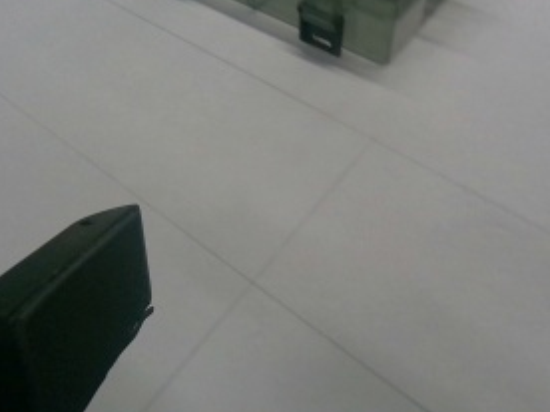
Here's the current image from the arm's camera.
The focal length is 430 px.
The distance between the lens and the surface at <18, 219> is 21.9 centimeters.
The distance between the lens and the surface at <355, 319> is 17.4 centimeters.
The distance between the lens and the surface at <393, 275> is 18.0 centimeters.
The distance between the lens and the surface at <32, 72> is 27.0 centimeters.
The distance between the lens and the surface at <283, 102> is 23.4 centimeters.
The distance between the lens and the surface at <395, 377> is 16.1 centimeters.
